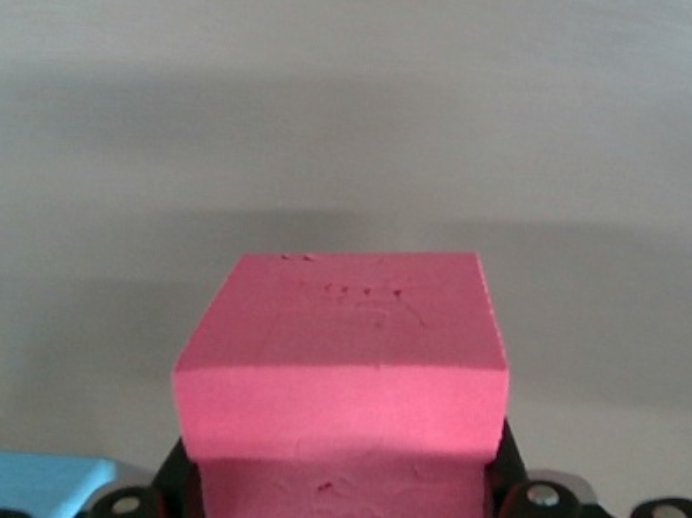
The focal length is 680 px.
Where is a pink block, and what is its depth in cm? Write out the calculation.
Location: (342, 379)
Edges: (182, 429), (500, 429)
Size in the image = 500 − 182 = 318 px
True size ≈ 5.9 cm
Distance = focal length × true size / size in the image = 680 × 5.9 / 318 = 12.6 cm
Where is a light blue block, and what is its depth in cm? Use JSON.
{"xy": [48, 488], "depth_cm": 26.4}
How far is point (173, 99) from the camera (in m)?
0.26
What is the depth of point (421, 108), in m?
0.25
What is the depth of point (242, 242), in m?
0.27
